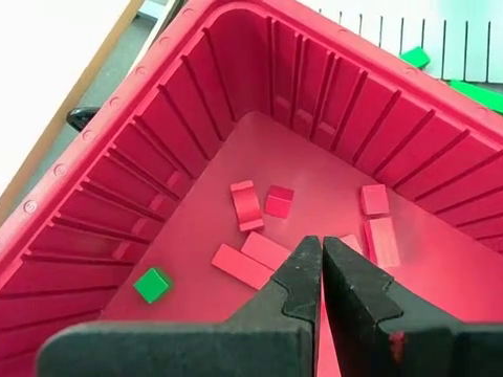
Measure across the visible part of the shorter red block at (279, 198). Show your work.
Actual span ≈ 3.9 cm
Edges: (275, 216), (282, 188)
Span in the image = √((282 - 275)² + (216 - 188)²) = 29 px
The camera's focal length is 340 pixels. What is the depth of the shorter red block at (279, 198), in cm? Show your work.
Depth = focal length × actual span / span in the image = 340 × 3.9 / 29 = 45.7 cm
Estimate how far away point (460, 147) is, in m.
0.30
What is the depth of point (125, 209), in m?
0.34
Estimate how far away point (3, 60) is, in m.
0.48
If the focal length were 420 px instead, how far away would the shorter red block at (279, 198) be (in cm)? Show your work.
Depth = focal length × actual span / span in the image = 420 × 3.9 / 29 = 56.5 cm
